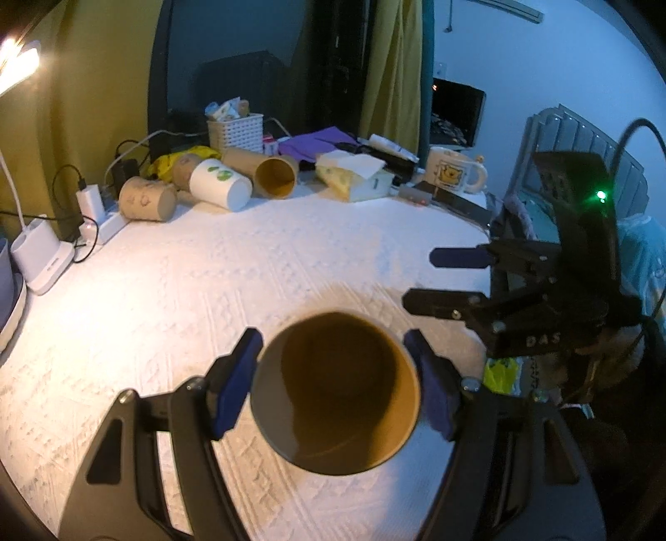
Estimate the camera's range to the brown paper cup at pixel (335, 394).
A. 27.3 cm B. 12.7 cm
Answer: B.
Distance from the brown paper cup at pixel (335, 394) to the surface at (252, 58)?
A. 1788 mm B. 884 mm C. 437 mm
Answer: B.
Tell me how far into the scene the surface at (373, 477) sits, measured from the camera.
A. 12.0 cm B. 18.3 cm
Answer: A.
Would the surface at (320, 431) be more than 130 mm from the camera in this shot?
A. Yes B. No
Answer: B.
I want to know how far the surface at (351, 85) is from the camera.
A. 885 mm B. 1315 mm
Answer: A.
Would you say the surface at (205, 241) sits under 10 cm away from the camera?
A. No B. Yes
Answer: A.
